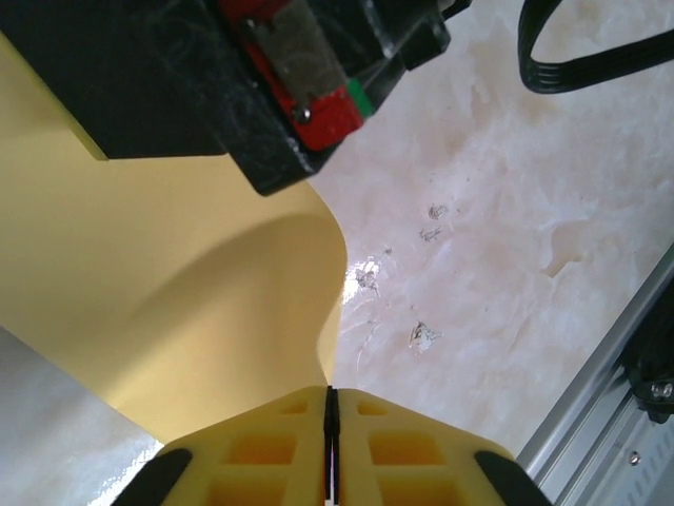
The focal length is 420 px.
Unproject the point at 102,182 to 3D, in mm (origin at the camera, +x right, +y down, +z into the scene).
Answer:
(-67, -22, 122)

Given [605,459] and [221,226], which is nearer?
[221,226]

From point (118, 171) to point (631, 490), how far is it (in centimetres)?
37.5

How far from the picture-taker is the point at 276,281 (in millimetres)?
148

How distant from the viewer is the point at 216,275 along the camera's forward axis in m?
0.139

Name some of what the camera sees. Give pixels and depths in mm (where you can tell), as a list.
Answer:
- black cable (594,69)
- metal rail (600,391): 264 mm
- sheet (180,306): 135 mm

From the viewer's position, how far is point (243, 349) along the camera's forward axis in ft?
0.472

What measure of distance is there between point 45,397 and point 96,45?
0.101 meters

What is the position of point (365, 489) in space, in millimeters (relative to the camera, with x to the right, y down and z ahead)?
(5, 31, 55)

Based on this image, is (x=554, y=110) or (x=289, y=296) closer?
(x=289, y=296)

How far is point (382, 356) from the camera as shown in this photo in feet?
0.581

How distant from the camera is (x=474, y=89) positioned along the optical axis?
191 millimetres

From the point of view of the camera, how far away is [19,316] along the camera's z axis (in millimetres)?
115

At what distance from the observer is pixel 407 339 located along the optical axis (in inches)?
7.20

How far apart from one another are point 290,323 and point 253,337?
0.014m

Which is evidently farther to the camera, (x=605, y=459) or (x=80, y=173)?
(x=605, y=459)

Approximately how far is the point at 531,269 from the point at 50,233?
0.214 meters

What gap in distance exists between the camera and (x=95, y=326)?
0.124 metres
